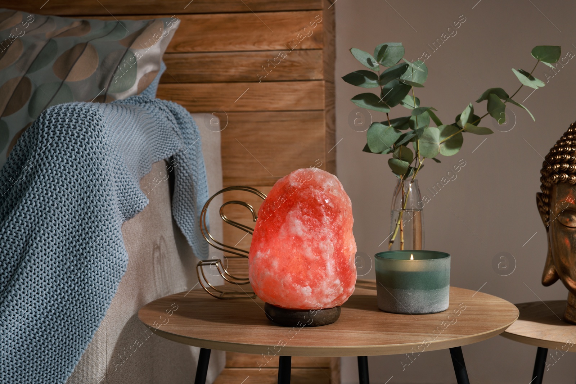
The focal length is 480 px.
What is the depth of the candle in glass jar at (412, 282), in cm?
70.7
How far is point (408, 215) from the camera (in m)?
0.832
